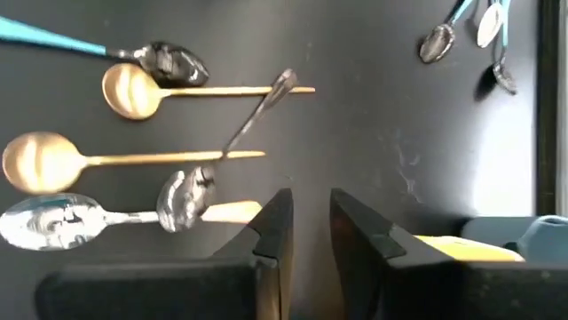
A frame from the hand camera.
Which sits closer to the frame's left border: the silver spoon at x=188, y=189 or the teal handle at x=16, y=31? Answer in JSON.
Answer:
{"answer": "the teal handle"}
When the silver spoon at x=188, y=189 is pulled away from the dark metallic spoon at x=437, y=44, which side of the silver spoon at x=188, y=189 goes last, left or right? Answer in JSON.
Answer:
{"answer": "right"}
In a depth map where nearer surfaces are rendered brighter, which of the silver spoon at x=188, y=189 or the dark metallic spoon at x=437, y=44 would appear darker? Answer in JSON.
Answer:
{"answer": "the dark metallic spoon"}
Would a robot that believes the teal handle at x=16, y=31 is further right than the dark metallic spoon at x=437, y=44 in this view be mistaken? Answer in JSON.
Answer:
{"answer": "yes"}
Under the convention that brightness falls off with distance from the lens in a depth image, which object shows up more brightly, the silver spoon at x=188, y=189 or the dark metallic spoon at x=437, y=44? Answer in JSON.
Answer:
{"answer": "the silver spoon"}
